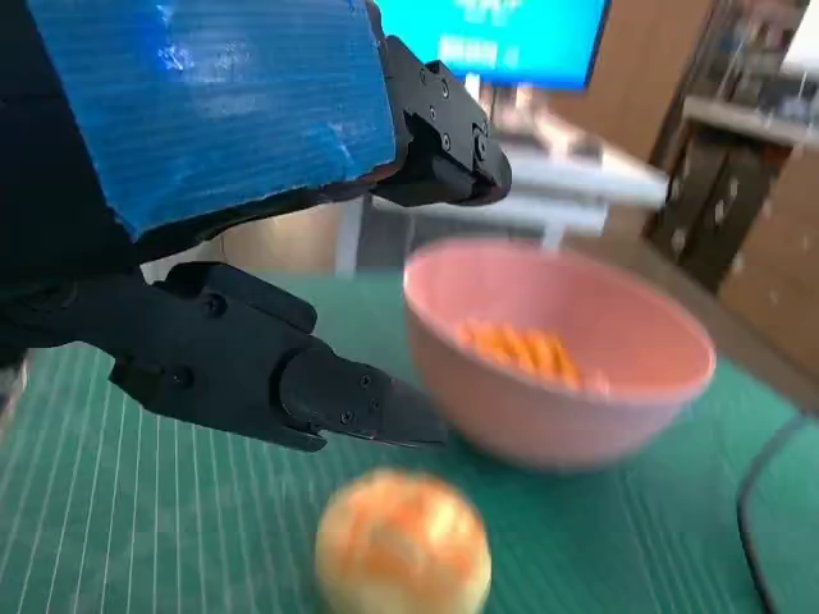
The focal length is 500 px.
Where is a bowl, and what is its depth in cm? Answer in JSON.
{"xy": [563, 409], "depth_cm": 24.5}
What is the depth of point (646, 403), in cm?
23.9
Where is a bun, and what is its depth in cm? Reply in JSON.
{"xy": [403, 544], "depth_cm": 19.5}
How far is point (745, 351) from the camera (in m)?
2.169
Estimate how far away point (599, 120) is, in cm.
298.3
